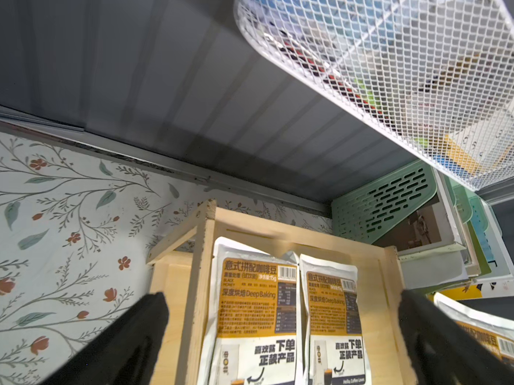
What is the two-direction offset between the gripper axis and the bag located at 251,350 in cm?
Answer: Left by 2.2 cm and down by 12.3 cm.
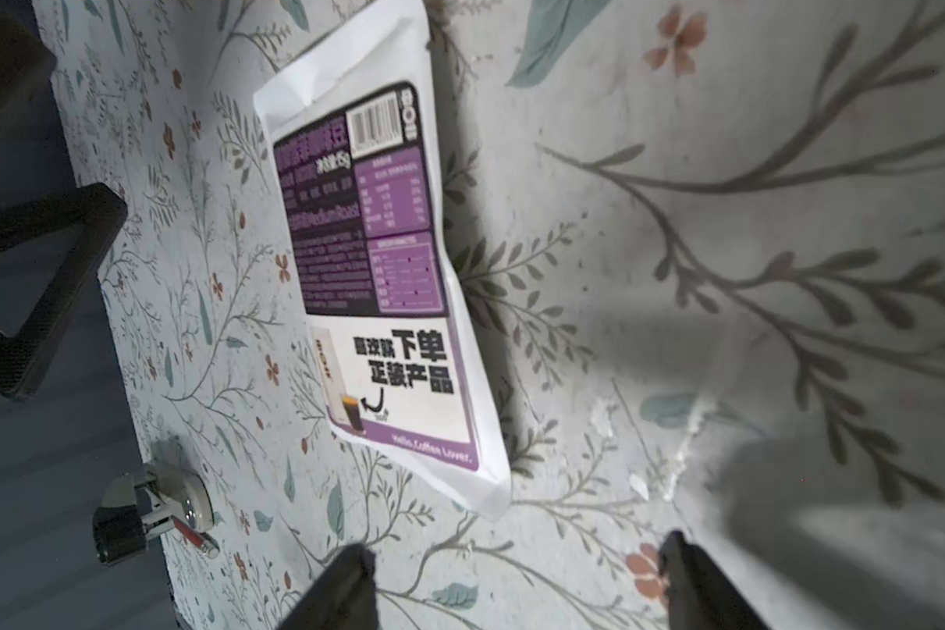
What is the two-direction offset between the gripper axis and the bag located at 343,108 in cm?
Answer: Left by 5.1 cm and up by 6.1 cm.
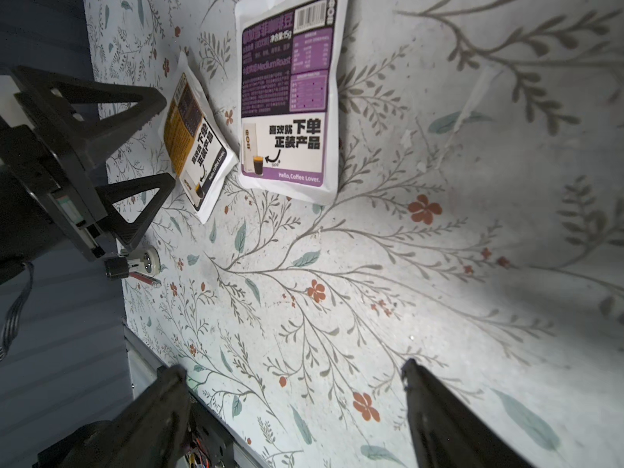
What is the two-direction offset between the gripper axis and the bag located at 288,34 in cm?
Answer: Left by 0.8 cm and up by 11.5 cm.
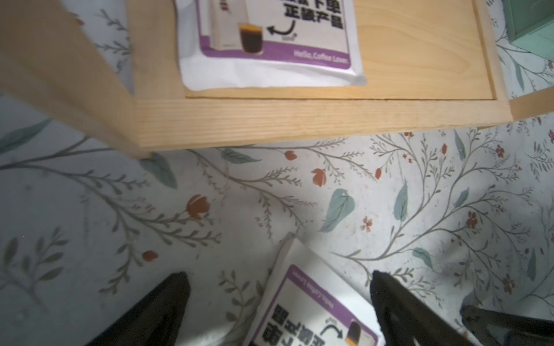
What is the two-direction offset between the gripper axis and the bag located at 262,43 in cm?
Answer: Left by 0.7 cm and up by 9.7 cm.
